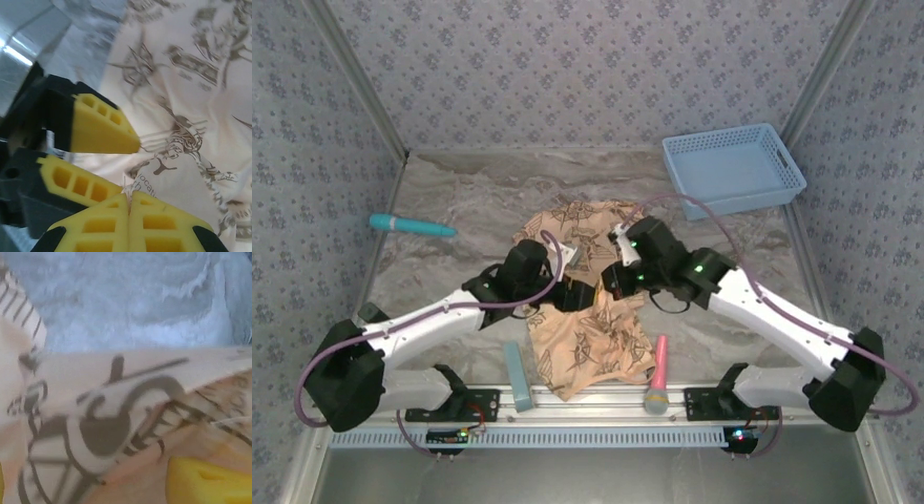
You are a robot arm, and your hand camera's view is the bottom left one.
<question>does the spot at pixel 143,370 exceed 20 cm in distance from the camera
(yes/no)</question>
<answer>no</answer>
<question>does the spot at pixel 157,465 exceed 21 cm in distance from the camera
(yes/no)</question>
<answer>no</answer>
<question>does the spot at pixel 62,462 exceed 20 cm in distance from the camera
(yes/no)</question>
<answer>no</answer>
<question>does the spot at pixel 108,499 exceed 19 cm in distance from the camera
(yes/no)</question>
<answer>no</answer>
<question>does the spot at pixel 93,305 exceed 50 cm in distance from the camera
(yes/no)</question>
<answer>no</answer>
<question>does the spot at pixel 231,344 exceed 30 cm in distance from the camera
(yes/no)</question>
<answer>yes</answer>
